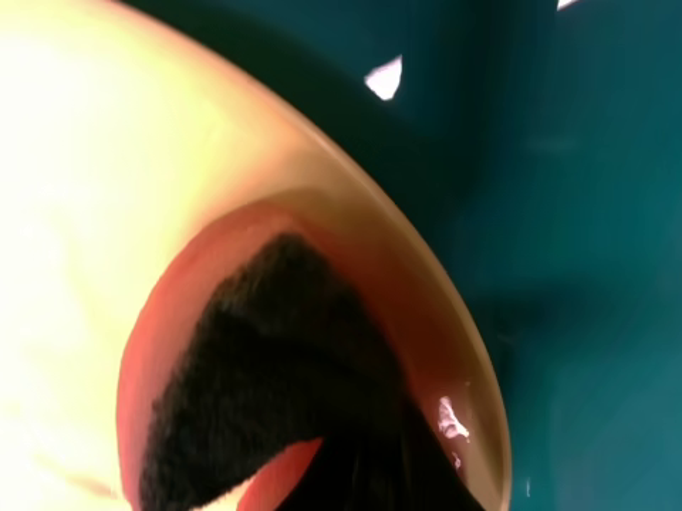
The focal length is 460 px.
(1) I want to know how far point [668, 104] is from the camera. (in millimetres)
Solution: 72 mm
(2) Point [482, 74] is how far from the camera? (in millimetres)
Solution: 77 mm
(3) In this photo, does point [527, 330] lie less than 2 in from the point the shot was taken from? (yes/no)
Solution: no
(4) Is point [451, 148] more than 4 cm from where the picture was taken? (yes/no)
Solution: yes
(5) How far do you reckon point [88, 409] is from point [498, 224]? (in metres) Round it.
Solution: 0.12 m
